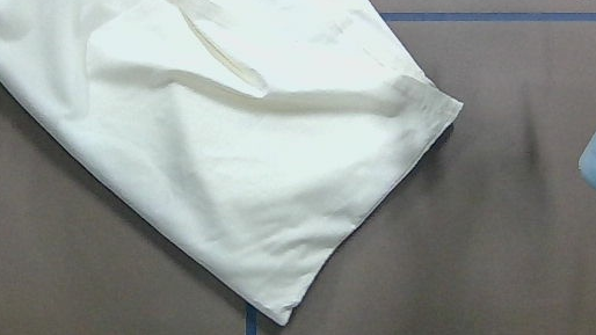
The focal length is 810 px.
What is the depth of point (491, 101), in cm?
86.4
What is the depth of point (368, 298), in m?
0.792
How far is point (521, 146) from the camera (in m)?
0.851
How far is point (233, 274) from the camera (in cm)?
77.7
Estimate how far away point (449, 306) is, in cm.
79.2
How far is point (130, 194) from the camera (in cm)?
81.4
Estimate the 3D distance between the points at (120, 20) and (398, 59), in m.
0.304
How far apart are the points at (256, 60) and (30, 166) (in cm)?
25.8
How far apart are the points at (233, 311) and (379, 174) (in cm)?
19.7
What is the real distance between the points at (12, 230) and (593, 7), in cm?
66.8
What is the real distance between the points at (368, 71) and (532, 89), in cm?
18.0
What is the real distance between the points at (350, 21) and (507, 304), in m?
0.336
